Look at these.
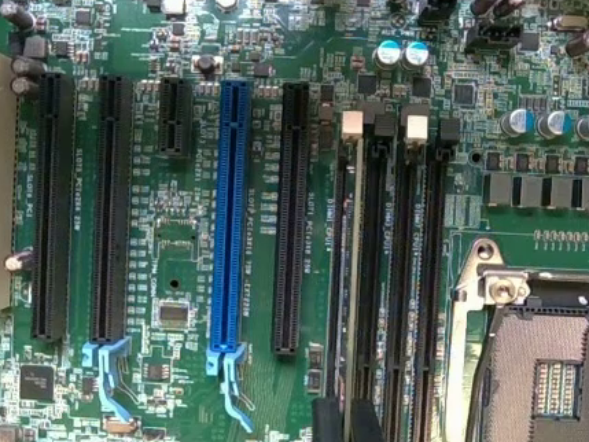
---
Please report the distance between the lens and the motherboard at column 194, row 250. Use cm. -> 18.9
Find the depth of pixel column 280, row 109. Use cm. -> 18.7
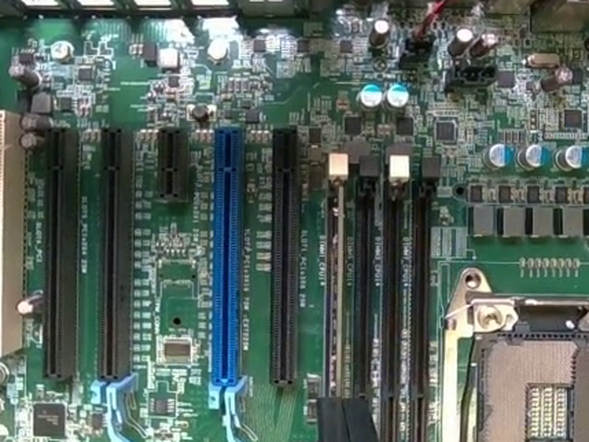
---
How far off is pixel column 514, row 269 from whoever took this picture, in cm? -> 19.4
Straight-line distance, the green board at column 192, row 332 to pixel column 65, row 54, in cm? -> 11.3
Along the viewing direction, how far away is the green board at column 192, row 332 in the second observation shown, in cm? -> 20.0
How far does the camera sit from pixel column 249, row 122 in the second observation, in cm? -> 19.8
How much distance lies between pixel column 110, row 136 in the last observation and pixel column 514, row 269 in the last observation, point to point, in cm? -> 15.2
